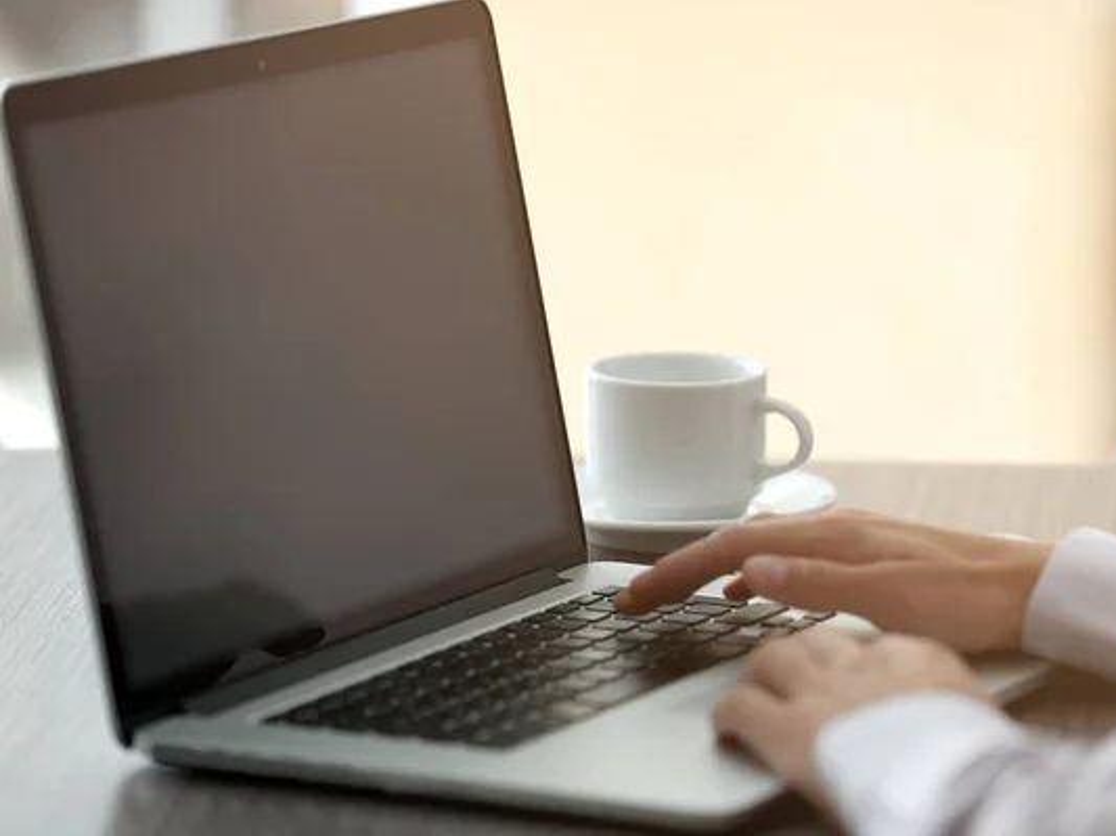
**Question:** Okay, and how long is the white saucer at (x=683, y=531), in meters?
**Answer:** 0.121 m.

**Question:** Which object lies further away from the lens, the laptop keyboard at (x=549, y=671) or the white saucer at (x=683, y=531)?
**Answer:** I think the white saucer.

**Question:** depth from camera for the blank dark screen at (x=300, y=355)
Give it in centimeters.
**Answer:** About 132.9 cm.

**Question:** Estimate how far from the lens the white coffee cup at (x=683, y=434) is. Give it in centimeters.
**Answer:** 153.9 cm from the camera.

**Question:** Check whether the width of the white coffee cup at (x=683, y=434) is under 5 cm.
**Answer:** No

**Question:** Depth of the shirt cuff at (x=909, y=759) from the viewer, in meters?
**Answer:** Depth: 1.129 m.

